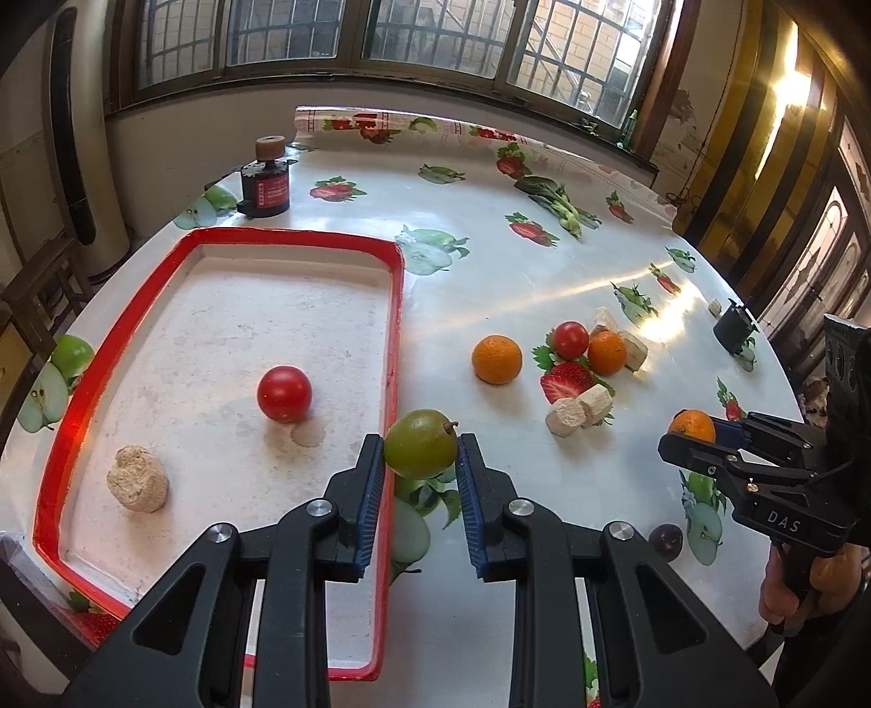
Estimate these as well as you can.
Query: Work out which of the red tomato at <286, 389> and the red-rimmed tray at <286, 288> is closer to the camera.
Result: the red tomato
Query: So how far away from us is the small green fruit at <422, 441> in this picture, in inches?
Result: about 4.5in
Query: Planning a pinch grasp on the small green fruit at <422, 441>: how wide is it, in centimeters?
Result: about 2.6cm
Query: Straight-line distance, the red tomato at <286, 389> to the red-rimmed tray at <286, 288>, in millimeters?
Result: about 120mm
